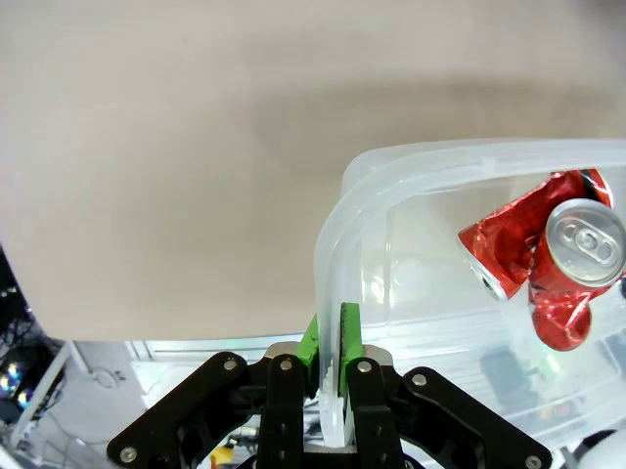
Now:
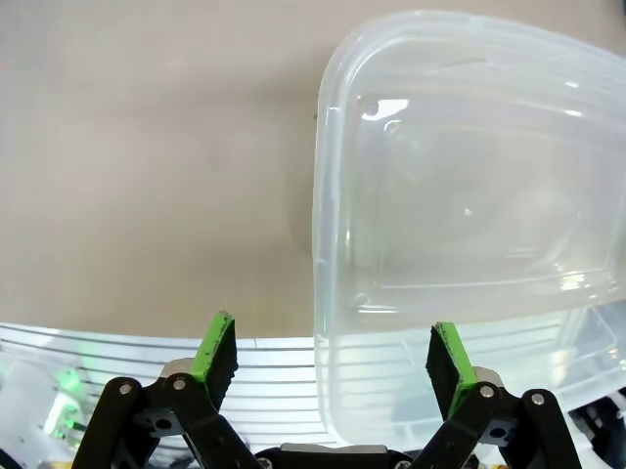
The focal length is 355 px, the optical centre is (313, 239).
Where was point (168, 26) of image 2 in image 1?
[429, 142]
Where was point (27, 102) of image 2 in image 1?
[318, 179]
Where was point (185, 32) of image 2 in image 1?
[439, 147]
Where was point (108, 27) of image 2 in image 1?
[389, 137]
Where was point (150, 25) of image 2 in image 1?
[418, 140]
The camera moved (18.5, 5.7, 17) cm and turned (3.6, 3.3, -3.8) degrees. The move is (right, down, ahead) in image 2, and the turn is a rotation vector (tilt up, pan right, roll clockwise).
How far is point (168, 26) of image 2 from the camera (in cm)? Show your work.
In image 1: (429, 142)
Lens distortion: too large to triangulate
Estimated depth: about 16.9 cm
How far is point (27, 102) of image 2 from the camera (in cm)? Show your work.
In image 1: (318, 179)
Lens distortion: too large to triangulate
Estimated depth: about 17.3 cm
